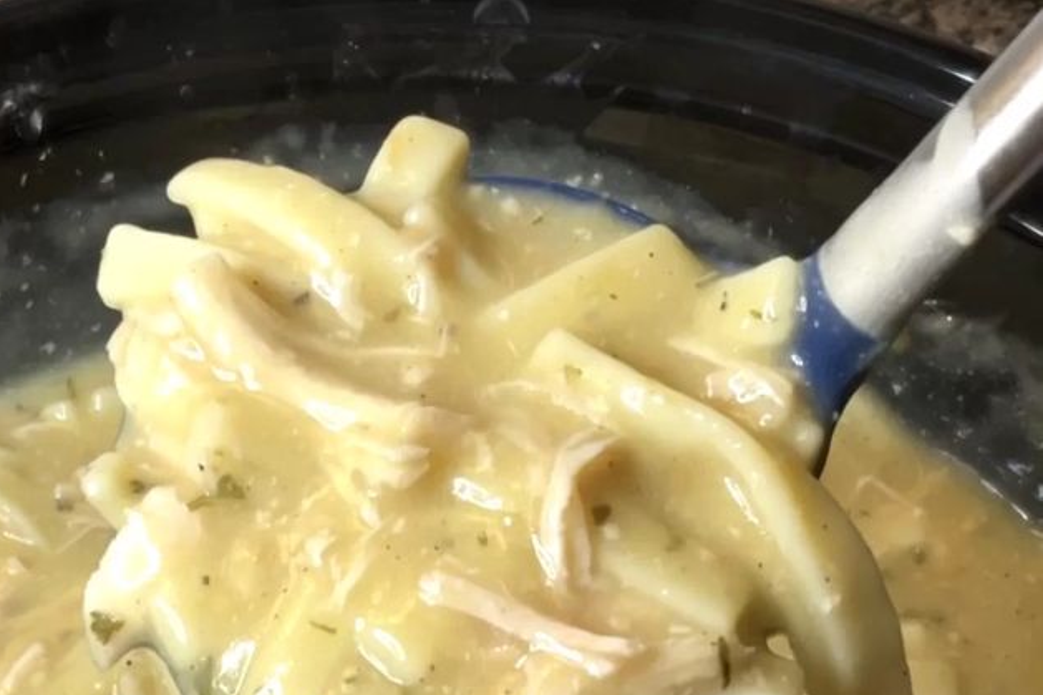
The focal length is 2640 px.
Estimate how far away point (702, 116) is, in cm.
48.4
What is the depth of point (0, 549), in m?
0.479
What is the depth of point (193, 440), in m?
0.361
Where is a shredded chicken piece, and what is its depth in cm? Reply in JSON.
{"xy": [528, 624], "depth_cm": 33.7}
